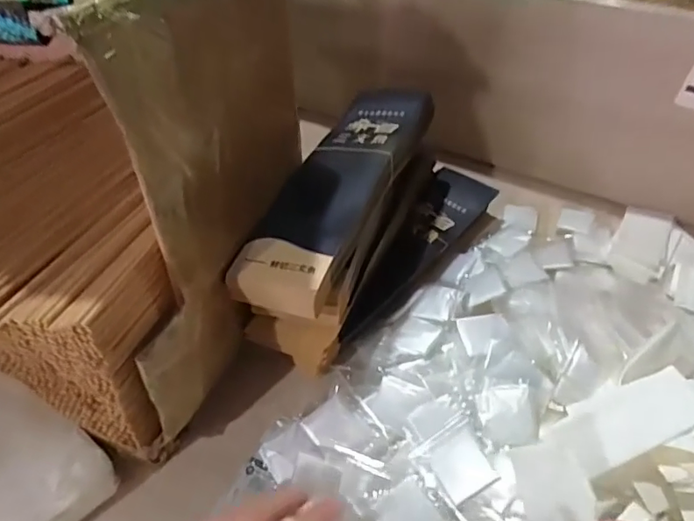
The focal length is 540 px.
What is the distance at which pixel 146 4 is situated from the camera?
0.276 meters

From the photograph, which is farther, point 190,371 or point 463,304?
point 463,304

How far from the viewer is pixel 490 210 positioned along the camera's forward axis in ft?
2.006

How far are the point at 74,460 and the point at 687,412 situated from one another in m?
0.428

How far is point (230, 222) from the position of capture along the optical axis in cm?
39.6

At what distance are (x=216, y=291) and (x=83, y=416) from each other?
0.131 m

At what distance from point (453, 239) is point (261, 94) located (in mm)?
246

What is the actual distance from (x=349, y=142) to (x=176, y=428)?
0.911 feet

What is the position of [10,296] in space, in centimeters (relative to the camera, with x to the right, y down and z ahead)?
(-21.9, 2.3, 35.3)

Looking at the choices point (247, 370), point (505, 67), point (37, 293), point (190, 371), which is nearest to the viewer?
point (37, 293)

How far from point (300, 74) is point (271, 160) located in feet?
1.019

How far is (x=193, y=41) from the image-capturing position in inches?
12.13

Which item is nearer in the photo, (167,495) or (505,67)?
(167,495)

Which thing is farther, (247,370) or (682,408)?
(247,370)

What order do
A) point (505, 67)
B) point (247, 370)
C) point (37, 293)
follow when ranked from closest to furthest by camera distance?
point (37, 293) → point (247, 370) → point (505, 67)

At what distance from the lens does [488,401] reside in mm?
407

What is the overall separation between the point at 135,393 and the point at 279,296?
0.116 m

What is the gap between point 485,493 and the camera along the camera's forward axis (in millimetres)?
369

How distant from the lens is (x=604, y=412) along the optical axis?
389 mm

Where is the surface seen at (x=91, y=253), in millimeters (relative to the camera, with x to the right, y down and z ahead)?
(-175, -5, 372)

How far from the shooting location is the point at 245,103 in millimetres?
377

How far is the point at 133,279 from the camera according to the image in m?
0.337

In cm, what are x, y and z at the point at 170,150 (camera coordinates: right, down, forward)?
(-10.2, -6.4, 31.4)
